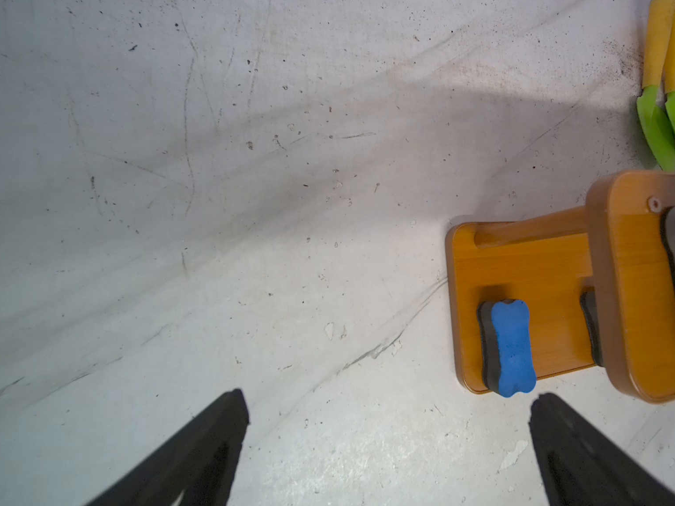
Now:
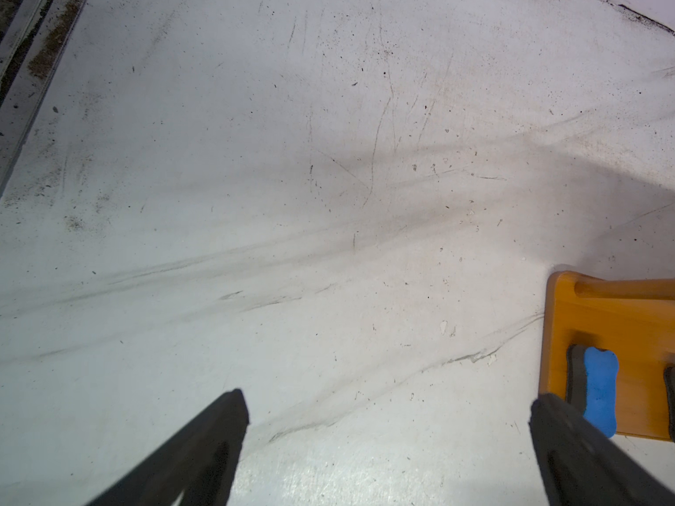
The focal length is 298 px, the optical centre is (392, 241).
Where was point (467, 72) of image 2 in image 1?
[298, 5]
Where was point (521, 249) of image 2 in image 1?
[409, 212]
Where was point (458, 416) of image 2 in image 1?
[368, 423]
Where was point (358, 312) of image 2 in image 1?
[211, 349]
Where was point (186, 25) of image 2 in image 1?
out of view
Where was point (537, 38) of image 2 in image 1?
out of view
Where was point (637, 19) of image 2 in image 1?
out of view
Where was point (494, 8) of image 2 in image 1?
out of view
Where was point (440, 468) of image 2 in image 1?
[358, 486]
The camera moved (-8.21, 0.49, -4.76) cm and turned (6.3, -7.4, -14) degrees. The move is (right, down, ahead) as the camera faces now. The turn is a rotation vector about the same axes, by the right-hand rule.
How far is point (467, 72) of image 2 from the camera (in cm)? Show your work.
Match in image 1: (298, 5)
Lens distortion: small, but non-square pixels can throw off triangulation
Estimated depth: about 31.8 cm
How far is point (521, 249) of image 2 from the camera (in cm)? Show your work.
Match in image 1: (409, 212)
Lens distortion: small
Corrected for the turn = (409, 212) rotated by (-6.3, 7.4, 14) degrees = (450, 254)
Parallax in x = 450 - 521 = -71 px
Pixels from centre = 450 - 392 = 58 px
Depth = (focal length * move right - pixels from centre * move ahead) / parallax = (298 * (-8.21) - 58 * (-4.76)) / (-71) = (-2446.58 - (-276.08)) / (-71) = -2170.5 / (-71) = 30.6 cm
